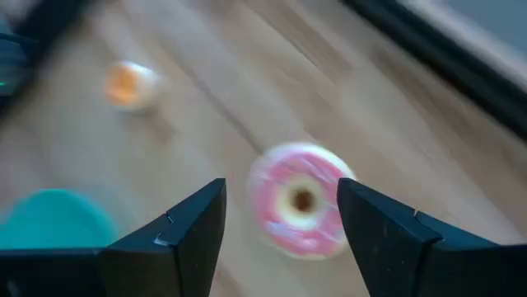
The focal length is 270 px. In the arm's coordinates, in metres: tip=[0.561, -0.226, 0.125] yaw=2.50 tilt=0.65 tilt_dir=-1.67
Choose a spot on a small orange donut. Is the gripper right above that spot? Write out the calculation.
Small orange donut: pixel (128, 84)
Going straight down, the gripper lands at: (324, 195)
Offset right in the image ≈ -0.203 m
Offset up in the image ≈ 0.116 m
Image right, in the arm's axes = (cos(yaw), sin(yaw)) = (cos(2.50), sin(2.50)) = (-0.801, 0.598)
Image up, in the arm's axes = (-sin(yaw), cos(yaw)) = (-0.598, -0.801)
Move = offset right × image right + offset up × image up = -0.203 × (-0.801, 0.598) + 0.116 × (-0.598, -0.801) = (0.093, -0.214) m
Goal = tip + move = (0.561, -0.226) + (0.093, -0.214) = (0.654, -0.440) m
Distance to move = √(0.093² + (-0.214)²) = 0.233 m
Lined up (within 0.02 m)? 0.233 ≥ 0.02, so no
